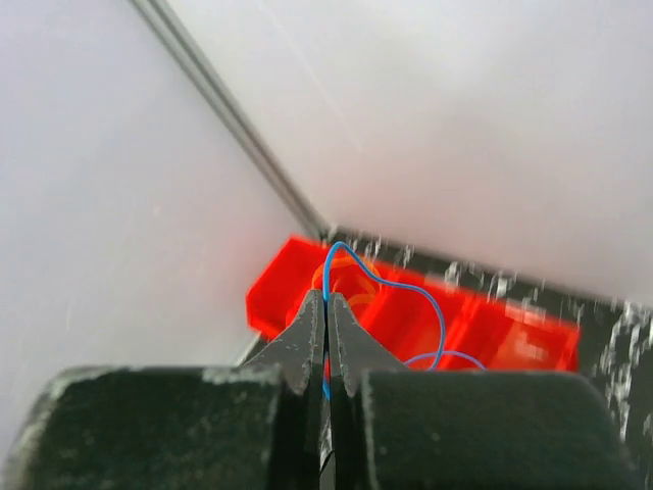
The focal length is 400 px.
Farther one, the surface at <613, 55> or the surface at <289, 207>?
The surface at <289, 207>.
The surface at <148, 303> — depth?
0.634 m.
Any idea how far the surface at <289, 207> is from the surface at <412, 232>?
0.262 m.
